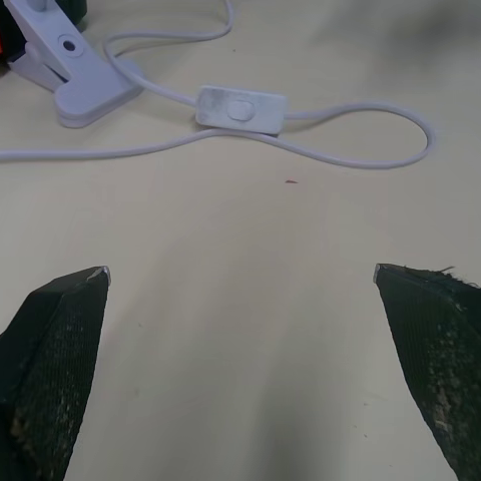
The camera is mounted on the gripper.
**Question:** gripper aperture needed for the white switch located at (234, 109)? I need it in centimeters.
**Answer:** I'd put it at 2.4 cm.

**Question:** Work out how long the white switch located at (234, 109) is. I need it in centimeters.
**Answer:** It measures roughly 5.5 cm.

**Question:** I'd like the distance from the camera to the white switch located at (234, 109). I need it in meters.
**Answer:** The camera is 0.247 m from the white switch located at (234, 109).

